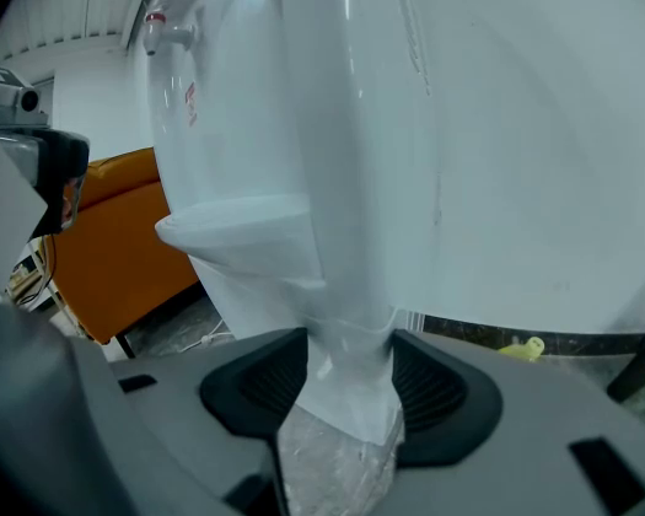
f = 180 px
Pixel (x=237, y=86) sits 8.9 cm from the camera.
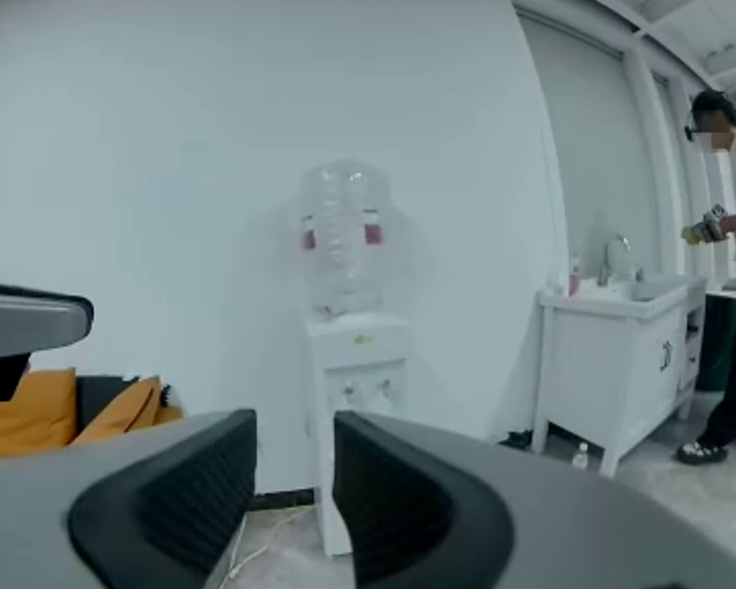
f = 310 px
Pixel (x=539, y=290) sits 147.1 cm from the camera.
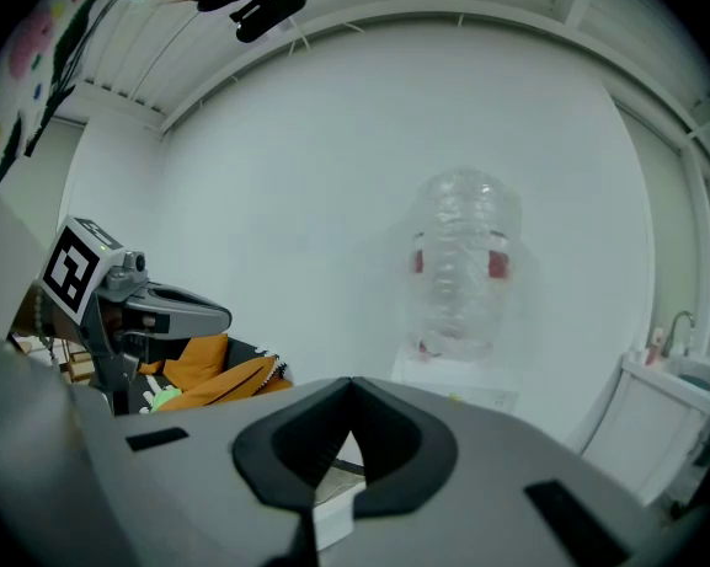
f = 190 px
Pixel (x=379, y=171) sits 65.2 cm from the camera.
